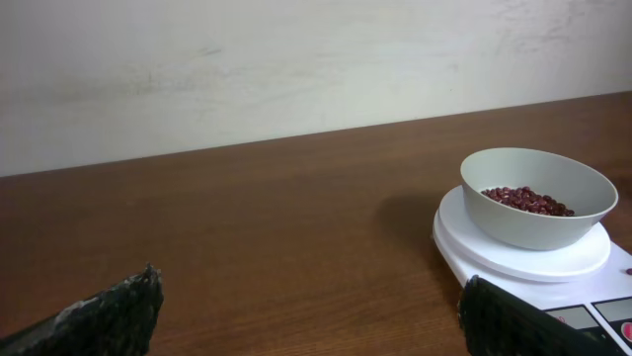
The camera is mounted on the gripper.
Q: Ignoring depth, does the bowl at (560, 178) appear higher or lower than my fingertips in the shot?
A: In the shot, the bowl at (560, 178) appears higher than the fingertips.
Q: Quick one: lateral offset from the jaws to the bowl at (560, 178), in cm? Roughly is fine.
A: 24 cm to the right, more or less.
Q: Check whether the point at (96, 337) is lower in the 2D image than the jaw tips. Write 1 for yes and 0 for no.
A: 1.
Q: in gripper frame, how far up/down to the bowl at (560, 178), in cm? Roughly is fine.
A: The gripper should go 6 cm down.
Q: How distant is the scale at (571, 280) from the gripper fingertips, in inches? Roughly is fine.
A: Something like 11 in.
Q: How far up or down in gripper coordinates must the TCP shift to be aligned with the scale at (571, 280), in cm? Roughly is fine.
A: It's 12 cm down in the gripper's frame.
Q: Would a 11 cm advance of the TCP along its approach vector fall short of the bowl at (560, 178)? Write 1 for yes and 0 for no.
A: 1
